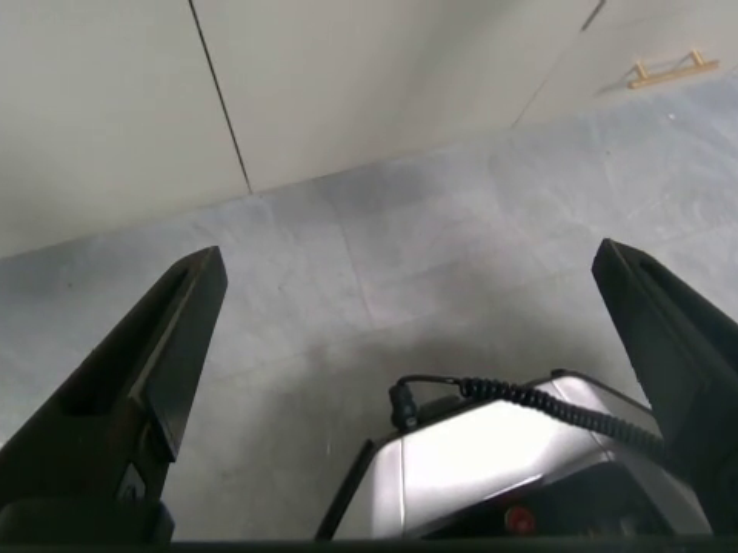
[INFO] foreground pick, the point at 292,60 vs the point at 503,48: The point at 292,60
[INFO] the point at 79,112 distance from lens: 0.39 m
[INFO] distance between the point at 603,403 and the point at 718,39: 0.50 m
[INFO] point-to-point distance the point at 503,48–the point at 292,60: 0.22 m
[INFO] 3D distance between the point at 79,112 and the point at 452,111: 0.38 m
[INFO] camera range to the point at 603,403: 0.54 m
